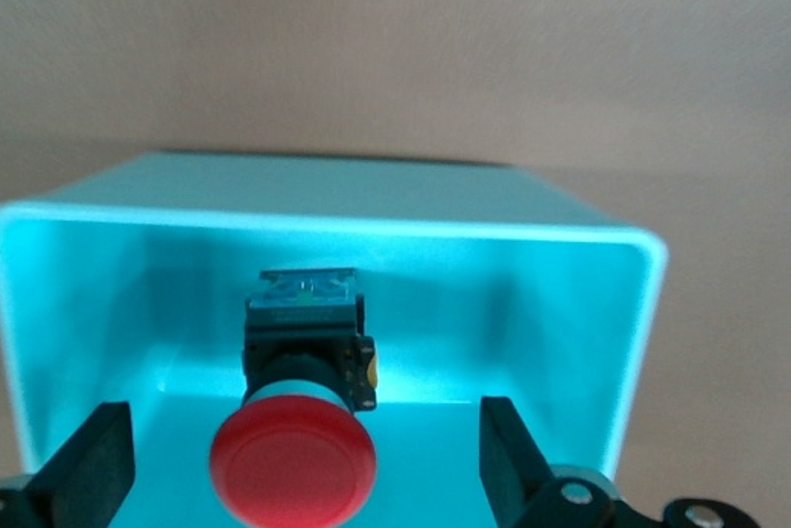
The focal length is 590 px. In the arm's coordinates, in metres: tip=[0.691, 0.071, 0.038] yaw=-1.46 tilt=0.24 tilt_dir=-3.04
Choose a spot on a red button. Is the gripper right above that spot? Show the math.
Red button: pixel (292, 458)
Going straight down, the gripper lands at: (310, 413)
Gap right in the picture ≈ -0.001 m
Gap up in the picture ≈ 0.014 m, ignoring height (the point only appears below the landing spot because of the viewpoint)
Picture right, in the arm's axes = (cos(yaw), sin(yaw)) = (cos(-1.46), sin(-1.46)) = (0.111, -0.994)
Picture up, in the arm's axes = (-sin(yaw), cos(yaw)) = (0.994, 0.111)
Move = gap right * picture right + gap up * picture up = -0.001 * (0.111, -0.994) + 0.014 * (0.994, 0.111) = (0.014, 0.003) m
Target = tip + move = (0.691, 0.071) + (0.014, 0.003) = (0.705, 0.074) m
Distance to move = sqrt(0.014^2 + 0.003^2) = 0.014 m
Lined up (within 0.02 m)? 0.014 < 0.02, so yes
